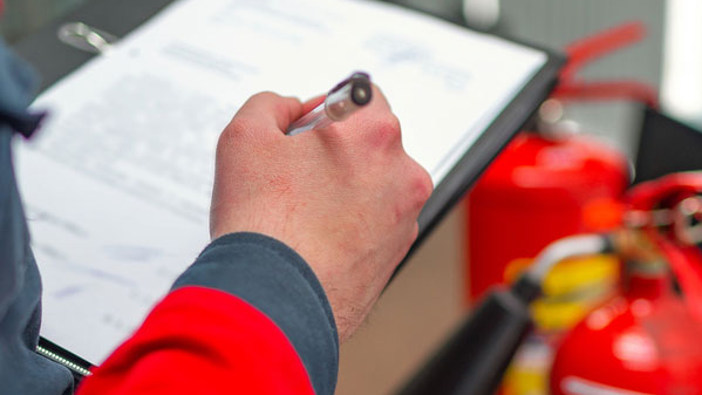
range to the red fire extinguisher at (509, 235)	119.5 centimetres.
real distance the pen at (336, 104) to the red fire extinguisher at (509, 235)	60.4 centimetres.
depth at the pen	60.3 centimetres.
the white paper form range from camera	74.5 centimetres.
